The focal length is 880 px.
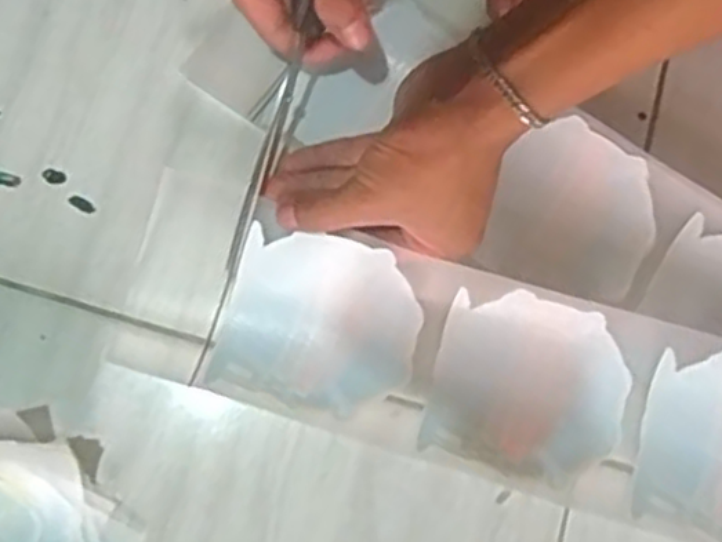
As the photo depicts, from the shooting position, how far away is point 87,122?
465mm

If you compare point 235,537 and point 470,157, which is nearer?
point 470,157

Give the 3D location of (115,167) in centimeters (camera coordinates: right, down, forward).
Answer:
(-13.0, -5.6, 46.2)

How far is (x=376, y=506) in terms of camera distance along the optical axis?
0.450 meters

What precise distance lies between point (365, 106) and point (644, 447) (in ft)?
0.731

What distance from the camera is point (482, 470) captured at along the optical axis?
44.7cm

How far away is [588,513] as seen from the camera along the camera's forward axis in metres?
0.452

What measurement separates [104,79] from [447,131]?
20.4 cm

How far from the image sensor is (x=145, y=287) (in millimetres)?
457

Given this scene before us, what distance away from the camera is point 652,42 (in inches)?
13.21

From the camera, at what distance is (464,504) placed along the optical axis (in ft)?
1.478

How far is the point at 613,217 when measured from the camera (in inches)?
18.31

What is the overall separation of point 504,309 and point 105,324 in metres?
0.202

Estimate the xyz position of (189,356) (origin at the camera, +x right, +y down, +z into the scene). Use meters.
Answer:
(-0.086, 0.041, 0.452)

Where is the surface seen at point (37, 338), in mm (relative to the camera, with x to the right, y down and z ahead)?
(-163, 32, 454)

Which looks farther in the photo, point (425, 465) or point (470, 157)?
point (425, 465)

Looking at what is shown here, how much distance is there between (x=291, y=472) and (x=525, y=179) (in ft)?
0.624

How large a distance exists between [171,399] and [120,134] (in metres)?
0.140

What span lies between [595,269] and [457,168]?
12.0 centimetres

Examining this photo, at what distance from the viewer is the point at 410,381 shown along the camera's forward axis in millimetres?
456
